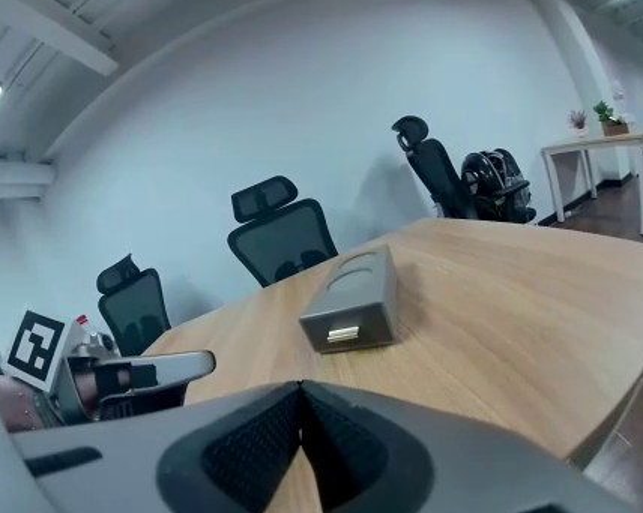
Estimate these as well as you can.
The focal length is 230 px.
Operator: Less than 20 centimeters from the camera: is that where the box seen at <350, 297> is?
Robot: no
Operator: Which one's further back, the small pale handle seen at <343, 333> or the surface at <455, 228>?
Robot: the surface at <455, 228>
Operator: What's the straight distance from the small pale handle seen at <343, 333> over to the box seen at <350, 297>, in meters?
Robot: about 0.050 meters
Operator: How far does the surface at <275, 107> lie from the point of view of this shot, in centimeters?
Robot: about 142.8 centimeters
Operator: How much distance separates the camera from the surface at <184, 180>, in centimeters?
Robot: about 144.2 centimeters
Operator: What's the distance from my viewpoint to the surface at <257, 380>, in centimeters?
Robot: about 30.8 centimeters
